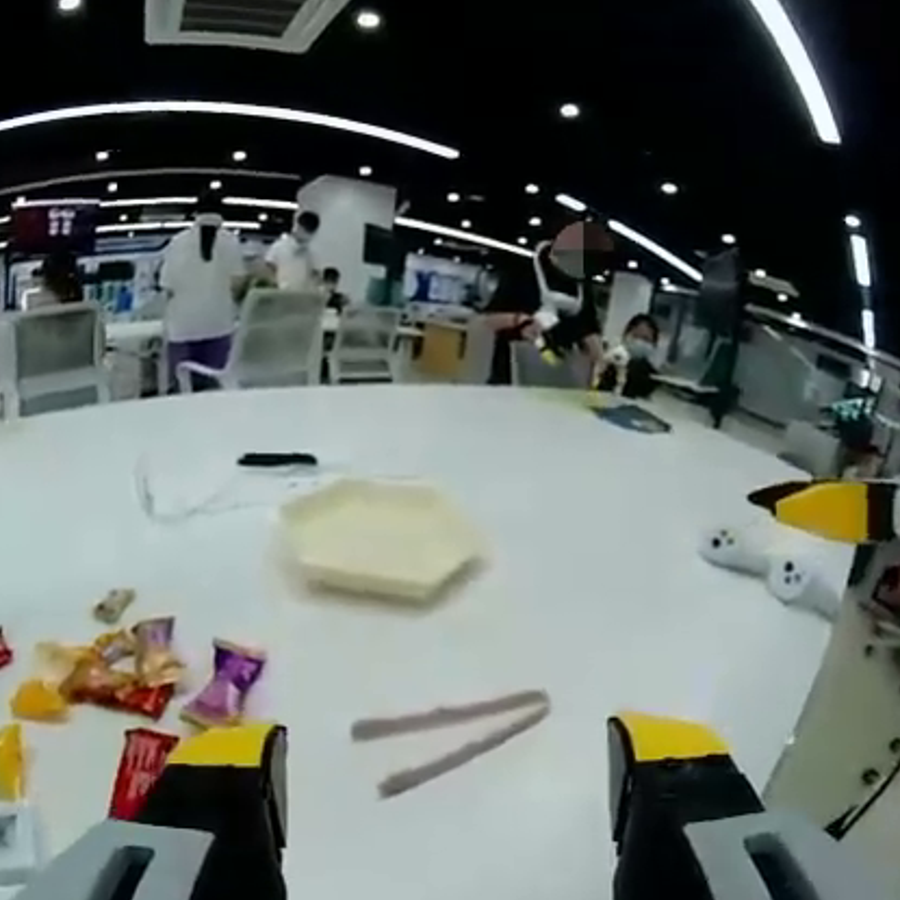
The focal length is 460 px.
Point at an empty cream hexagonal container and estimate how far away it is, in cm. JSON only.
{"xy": [378, 538], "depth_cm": 49.9}
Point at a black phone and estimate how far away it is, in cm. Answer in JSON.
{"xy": [278, 460], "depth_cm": 63.3}
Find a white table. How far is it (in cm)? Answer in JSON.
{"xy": [603, 627], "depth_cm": 41.4}
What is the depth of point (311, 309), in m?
1.759
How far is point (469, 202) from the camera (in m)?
4.866
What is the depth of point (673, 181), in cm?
316.3
